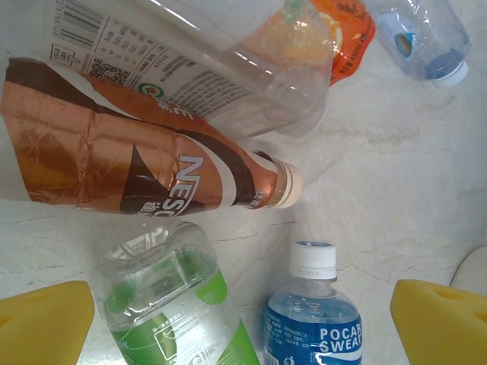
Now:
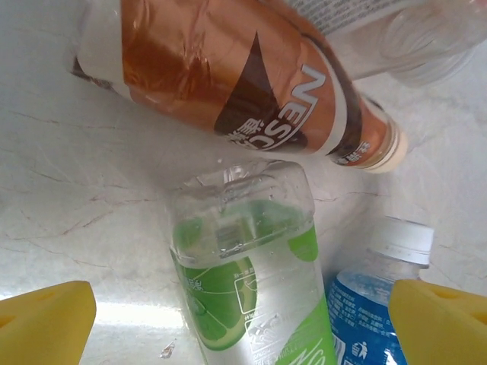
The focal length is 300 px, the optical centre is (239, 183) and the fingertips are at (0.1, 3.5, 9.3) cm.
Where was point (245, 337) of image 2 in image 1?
out of view
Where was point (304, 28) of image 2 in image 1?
[179, 125]
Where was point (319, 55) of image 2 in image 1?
[195, 144]
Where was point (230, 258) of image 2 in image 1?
[147, 317]
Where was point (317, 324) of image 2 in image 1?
[236, 352]
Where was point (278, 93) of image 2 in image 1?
[163, 181]
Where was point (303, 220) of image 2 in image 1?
[205, 272]
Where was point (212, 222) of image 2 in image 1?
[127, 290]
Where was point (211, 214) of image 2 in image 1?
[125, 284]
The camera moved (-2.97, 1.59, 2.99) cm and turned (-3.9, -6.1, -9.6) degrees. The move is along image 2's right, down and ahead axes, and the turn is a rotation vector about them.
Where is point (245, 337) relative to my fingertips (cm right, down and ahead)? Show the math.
Match in image 1: out of view, so can't triangulate
Depth by eye ≈ 10.6 cm
Right of the camera = (x - centre x) · depth / focal length = (245 - 239) · 10.6 / 300 = 0.2 cm
Down from the camera = (y - centre y) · depth / focal length = (337 - 183) · 10.6 / 300 = 5.4 cm
Offset = (right, down, depth) - fingertips = (0.2, 5.4, 10.6) - (0.1, 3.5, 9.3) = (0.1, 1.9, 1.3) cm
Would the fingertips close on that exact spot? no
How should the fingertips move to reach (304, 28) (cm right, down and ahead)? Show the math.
Match in image 1: (179, 125)
Lens distortion: small
Without the rotation = (179, 125) rotated by (3.9, 6.1, 9.6) degrees = (223, 98)
Shift in x = 223 - 304 = -81 px
Pixels from centre = 223 - 239 = -16 px
Depth = (focal length · move right - pixels from centre · move ahead) / shift = (300 · (-2.97) - (-16) · 2.99) / (-81) = (-891 - (-47.84)) / (-81) = -843.16 / (-81) = 10.4 cm
Right of the camera = (x - centre x) · depth / focal length = (304 - 239) · 10.4 / 300 = 2.3 cm
Down from the camera = (y - centre y) · depth / focal length = (28 - 183) · 10.4 / 300 = -5.4 cm
Offset = (right, down, depth) - fingertips = (2.3, -5.4, 10.4) - (0.1, 3.5, 9.3) = (2.2, -8.9, 1.1) cm
Would the fingertips close on that exact spot? no
